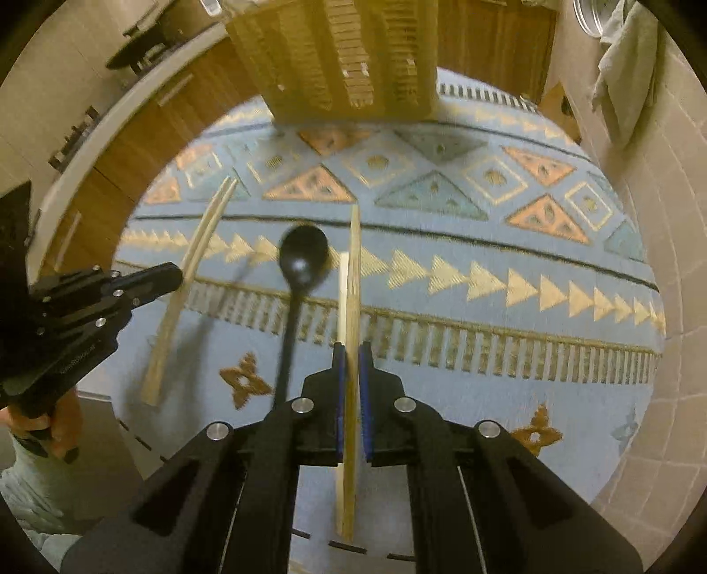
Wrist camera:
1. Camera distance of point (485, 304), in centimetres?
16 centimetres
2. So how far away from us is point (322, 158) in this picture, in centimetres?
23 centimetres
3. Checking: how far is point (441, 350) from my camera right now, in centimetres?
16 centimetres
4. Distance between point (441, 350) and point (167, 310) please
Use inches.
7 inches
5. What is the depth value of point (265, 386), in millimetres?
171 millimetres
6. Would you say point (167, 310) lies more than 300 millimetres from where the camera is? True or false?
false
